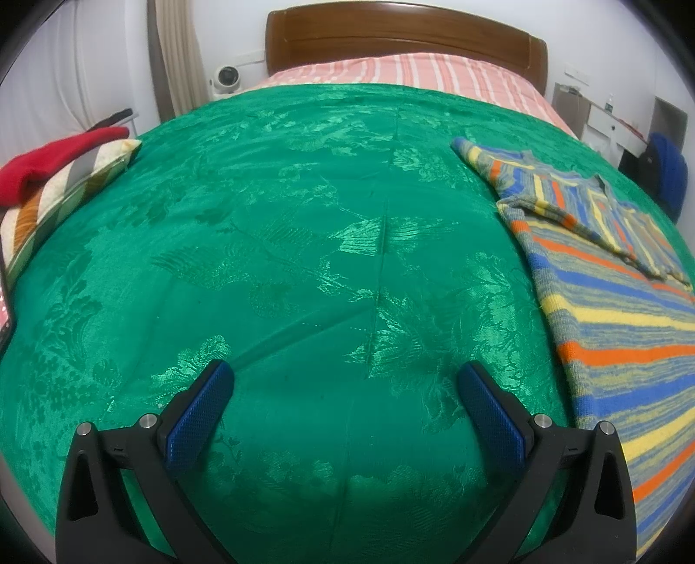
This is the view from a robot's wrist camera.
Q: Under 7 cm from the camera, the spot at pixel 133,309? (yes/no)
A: No
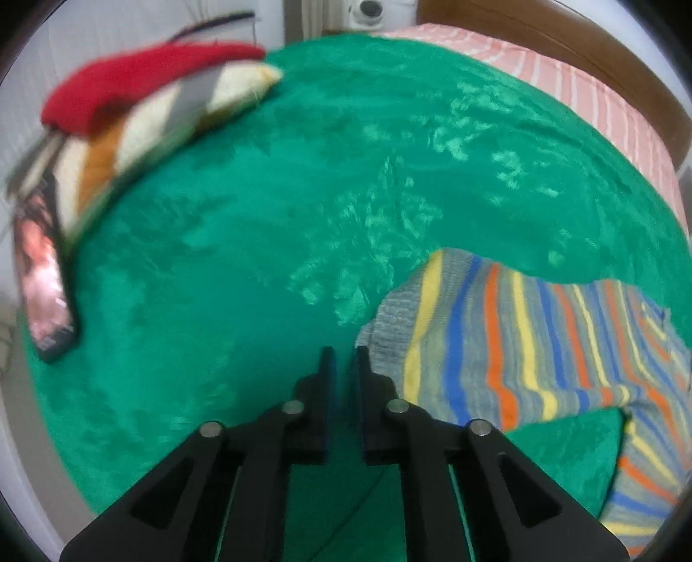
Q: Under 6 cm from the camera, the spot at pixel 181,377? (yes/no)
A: No
